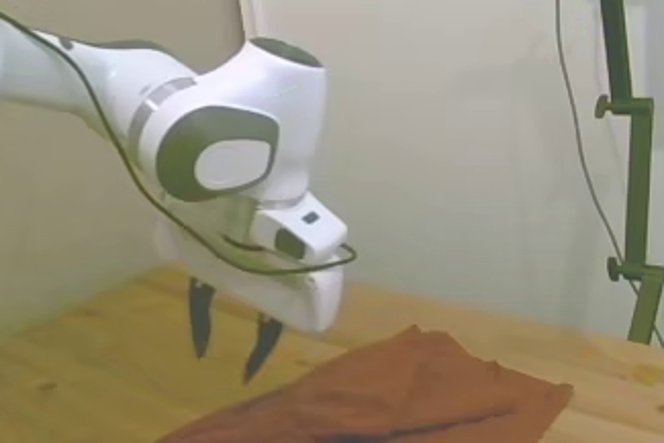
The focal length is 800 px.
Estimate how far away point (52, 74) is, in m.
0.65
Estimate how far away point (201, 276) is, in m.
0.80
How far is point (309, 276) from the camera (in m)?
0.72
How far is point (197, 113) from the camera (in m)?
0.63
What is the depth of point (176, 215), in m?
0.79
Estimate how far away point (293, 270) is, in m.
0.74
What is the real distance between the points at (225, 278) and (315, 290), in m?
0.10
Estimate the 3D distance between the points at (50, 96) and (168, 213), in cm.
18.6
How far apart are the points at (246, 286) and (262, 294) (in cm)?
1.9
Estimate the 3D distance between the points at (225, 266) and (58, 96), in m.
0.23
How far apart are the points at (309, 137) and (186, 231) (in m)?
0.17
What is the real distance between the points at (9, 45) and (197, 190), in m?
0.18
